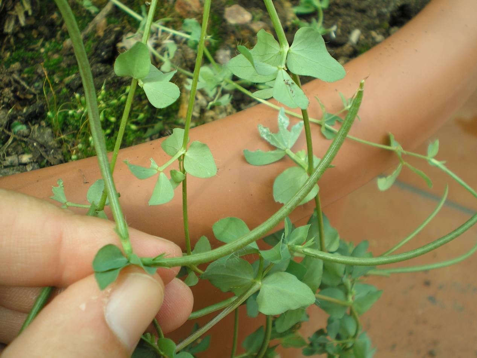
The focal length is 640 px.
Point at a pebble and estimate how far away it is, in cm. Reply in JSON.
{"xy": [237, 15], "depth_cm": 19.2}
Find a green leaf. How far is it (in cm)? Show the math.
Location: (313, 57)
Edges: (293, 39), (337, 80)
Apparent span = √((337 − 293)² + (80 − 39)²) = 60 px
Real span ≈ 1.2 cm
Distance = focal length × real span / apparent span = 640 × 1.2 / 60 = 12.8 cm
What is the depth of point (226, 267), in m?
0.129
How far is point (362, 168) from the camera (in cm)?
15.7
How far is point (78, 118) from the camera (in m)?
0.171
